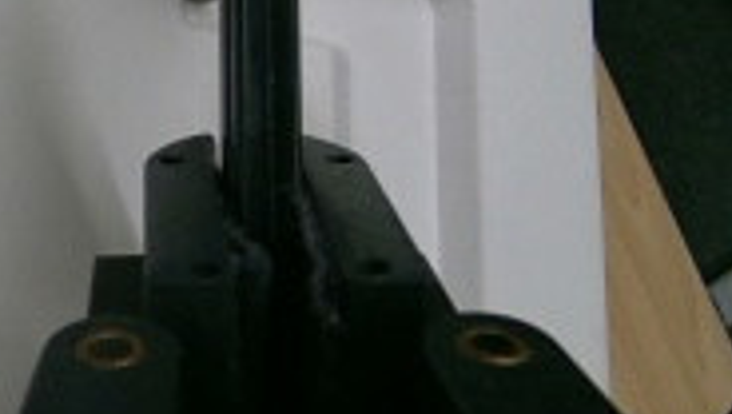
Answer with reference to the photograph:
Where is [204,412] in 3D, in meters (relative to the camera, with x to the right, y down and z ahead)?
(-0.014, 0.018, 0.076)

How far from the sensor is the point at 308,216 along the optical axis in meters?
0.091

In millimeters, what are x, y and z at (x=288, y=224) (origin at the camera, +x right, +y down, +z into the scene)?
(-8, 2, 91)

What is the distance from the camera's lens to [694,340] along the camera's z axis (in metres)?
0.472

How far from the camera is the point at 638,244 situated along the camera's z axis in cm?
45.7

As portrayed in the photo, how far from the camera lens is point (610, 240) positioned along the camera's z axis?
0.445m

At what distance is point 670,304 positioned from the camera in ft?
1.525

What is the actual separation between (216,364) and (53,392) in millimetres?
17

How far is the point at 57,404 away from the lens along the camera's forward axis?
0.201 feet

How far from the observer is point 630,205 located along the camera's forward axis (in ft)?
1.502

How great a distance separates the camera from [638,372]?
0.443 metres

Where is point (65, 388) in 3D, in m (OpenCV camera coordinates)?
(-0.023, 0.014, 0.063)

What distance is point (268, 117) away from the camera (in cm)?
9.0
